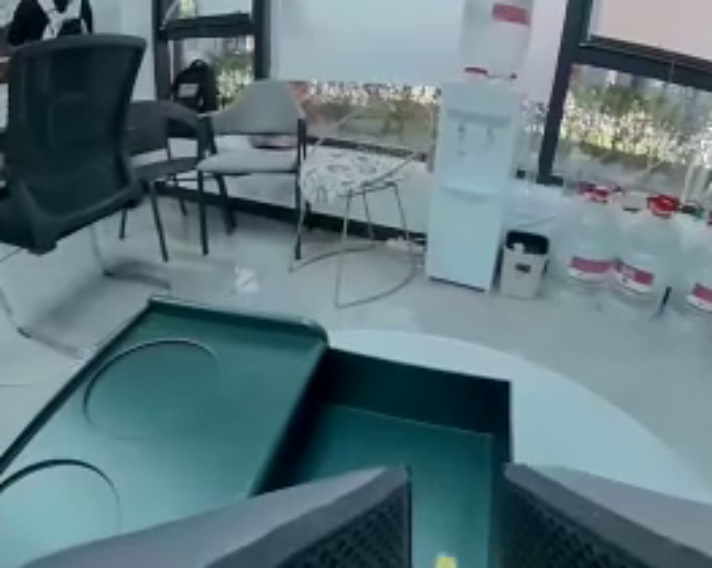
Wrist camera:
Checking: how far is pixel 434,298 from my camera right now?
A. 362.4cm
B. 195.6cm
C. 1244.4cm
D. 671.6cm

B

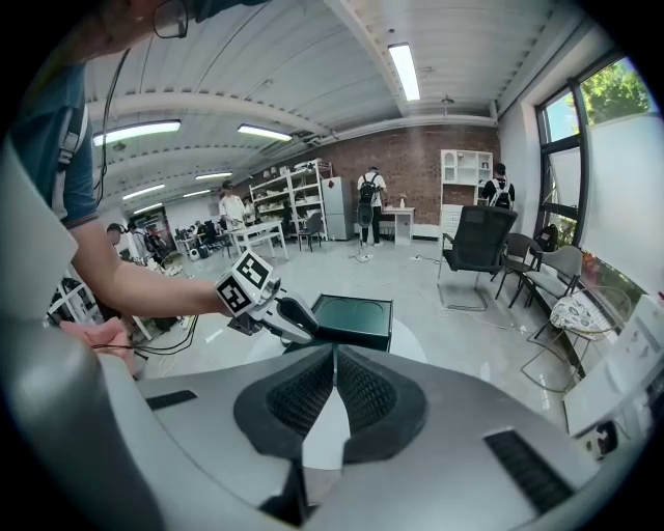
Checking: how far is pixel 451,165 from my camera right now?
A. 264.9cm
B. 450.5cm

A

